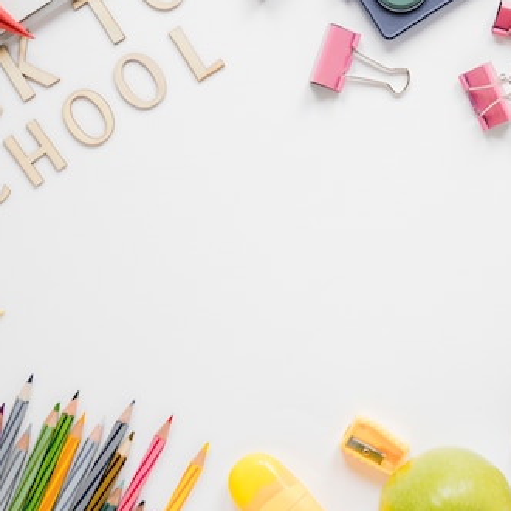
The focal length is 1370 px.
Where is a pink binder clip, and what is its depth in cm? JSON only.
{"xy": [342, 61], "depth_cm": 69.0}
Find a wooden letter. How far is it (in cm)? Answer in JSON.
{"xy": [36, 155], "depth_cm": 69.4}
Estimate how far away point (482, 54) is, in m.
0.698
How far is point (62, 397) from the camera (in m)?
0.700
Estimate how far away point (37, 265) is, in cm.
69.7
